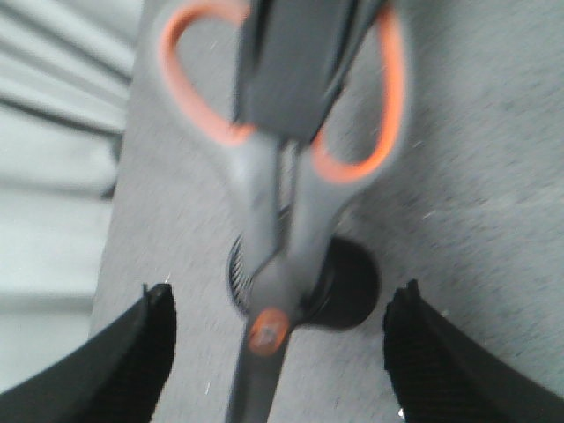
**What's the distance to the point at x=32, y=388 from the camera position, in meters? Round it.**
Approximately 0.07 meters.

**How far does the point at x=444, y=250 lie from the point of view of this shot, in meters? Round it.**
0.34 meters from the camera.

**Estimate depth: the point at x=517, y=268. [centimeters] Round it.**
The camera is 31 centimeters from the point at x=517, y=268.

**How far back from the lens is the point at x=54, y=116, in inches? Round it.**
It's about 22 inches away.

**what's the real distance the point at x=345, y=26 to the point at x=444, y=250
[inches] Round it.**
Estimated: 10 inches.

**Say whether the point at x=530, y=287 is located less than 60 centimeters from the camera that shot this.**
Yes.

